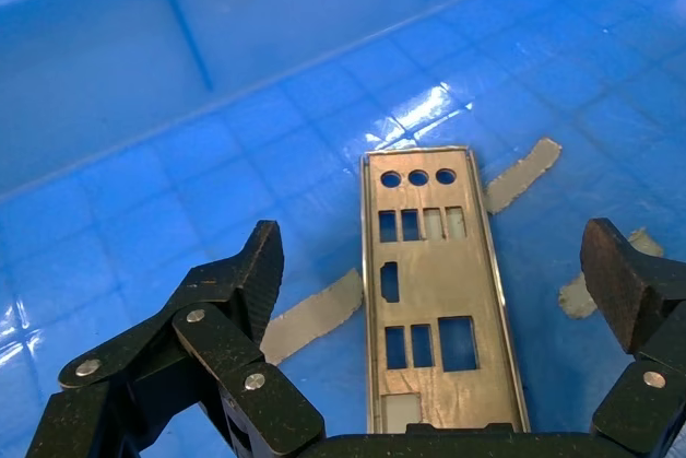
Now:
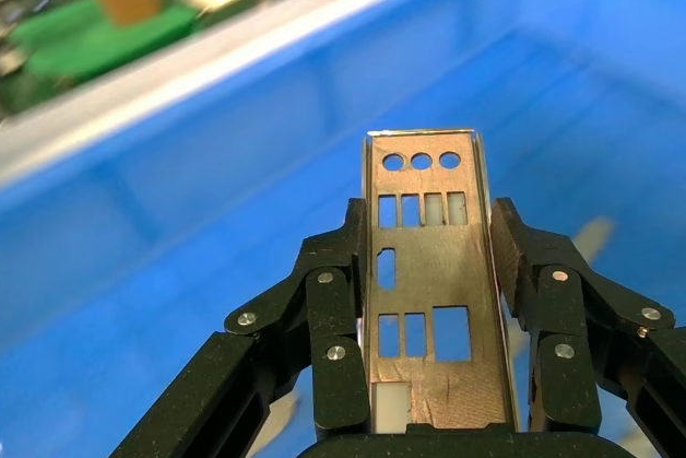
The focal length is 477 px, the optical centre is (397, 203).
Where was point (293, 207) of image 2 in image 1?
[369, 82]
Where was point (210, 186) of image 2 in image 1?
[277, 40]
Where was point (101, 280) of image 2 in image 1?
[144, 132]
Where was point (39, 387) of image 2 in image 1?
[68, 237]
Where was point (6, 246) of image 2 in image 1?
[40, 59]
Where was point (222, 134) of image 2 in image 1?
out of view
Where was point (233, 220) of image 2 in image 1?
[298, 88]
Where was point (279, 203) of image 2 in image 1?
[352, 77]
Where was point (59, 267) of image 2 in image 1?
[99, 104]
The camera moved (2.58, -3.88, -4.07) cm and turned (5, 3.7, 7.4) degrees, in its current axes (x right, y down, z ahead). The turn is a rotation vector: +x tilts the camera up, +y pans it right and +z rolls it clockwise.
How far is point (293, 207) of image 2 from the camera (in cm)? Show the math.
In image 1: (369, 82)
Lens distortion: small
Corrected for the turn = (369, 82) rotated by (-5, -3.7, -7.4) degrees = (326, 131)
Shift in y = 131 - 207 = -76 px
Pixels from centre = 131 - 203 = -72 px
Depth = (focal length * move down - pixels from centre * move ahead) / shift = (477 * (-3.88) - (-72) * (-4.07)) / (-76) = (-1850.76 - 293.04) / (-76) = -2143.8 / (-76) = 28.2 cm
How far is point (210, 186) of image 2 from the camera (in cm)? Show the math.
In image 1: (277, 40)
Lens distortion: small
Corrected for the turn = (277, 40) rotated by (-5, -3.7, -7.4) degrees = (230, 101)
Shift in y = 101 - 186 = -85 px
Pixels from centre = 101 - 203 = -102 px
Depth = (focal length * move down - pixels from centre * move ahead) / shift = (477 * (-3.88) - (-102) * (-4.07)) / (-85) = (-1850.76 - 415.14) / (-85) = -2265.9 / (-85) = 26.7 cm
